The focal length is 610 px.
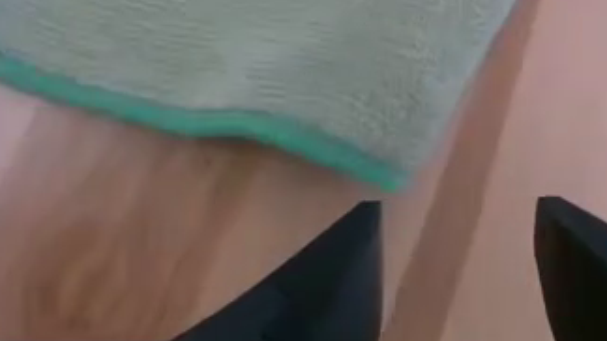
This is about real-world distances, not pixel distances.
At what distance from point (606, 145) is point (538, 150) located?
22 mm

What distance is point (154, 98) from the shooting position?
0.141 m

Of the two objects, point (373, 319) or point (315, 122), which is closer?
point (373, 319)

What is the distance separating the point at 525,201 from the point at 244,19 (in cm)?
8.6

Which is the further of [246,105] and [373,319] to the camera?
[246,105]

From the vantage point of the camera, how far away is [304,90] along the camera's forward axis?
146 millimetres

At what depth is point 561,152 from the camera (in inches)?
6.20

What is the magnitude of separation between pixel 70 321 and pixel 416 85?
94mm

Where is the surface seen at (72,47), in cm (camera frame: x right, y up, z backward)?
(-4.9, 2.7, -13.8)

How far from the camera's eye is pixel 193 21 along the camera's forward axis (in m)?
0.142

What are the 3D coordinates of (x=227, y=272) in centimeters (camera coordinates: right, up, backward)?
(-1.6, -2.3, -14.4)

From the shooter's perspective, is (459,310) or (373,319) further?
(459,310)

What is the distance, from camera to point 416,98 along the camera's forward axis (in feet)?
0.496

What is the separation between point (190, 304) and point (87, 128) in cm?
4.5

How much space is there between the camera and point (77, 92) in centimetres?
13.8

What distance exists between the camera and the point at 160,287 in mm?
142

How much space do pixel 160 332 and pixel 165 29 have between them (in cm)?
6.7

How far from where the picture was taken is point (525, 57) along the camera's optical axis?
0.512 ft

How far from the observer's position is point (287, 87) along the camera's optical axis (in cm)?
14.6

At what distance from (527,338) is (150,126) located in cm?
10.8

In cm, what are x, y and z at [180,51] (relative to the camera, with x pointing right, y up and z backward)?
(-2.7, 2.7, -14.2)
